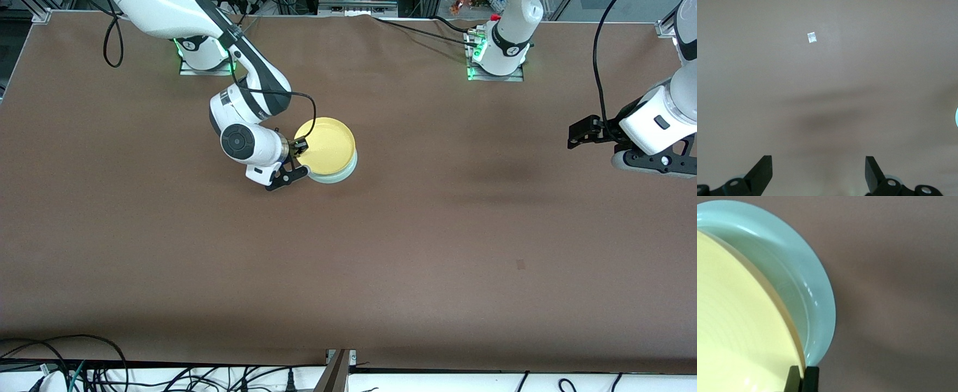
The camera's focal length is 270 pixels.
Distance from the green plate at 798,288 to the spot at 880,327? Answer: Approx. 0.071 m
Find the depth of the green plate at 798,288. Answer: Approx. 0.210 m
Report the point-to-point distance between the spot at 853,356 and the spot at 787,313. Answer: Approx. 0.107 m
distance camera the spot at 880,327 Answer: Approx. 0.216 m
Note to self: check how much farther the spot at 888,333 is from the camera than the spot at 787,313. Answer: Approx. 0.070 m
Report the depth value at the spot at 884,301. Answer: Approx. 0.207 m
